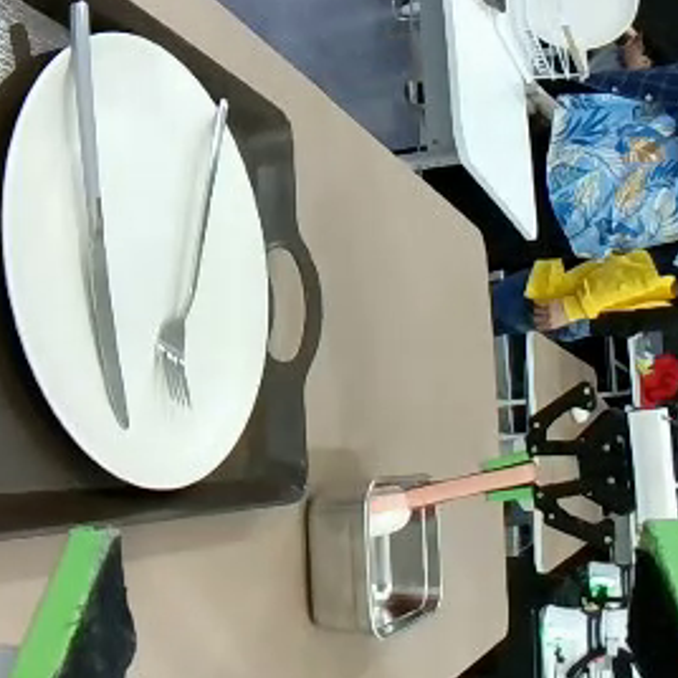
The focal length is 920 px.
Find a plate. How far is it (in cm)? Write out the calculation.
Pixel: (155, 112)
Opposite edges: (97, 37), (172, 486)
Span in the image = sqrt((172 - 97)^2 + (486 - 37)^2) = 455 px
Actual span ≈ 24.9 cm
Depth = focal length * actual span / span in the image = 920 * 24.9 / 455 = 50.3 cm
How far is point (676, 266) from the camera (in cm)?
202.9
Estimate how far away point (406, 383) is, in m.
0.941
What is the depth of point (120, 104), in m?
0.494
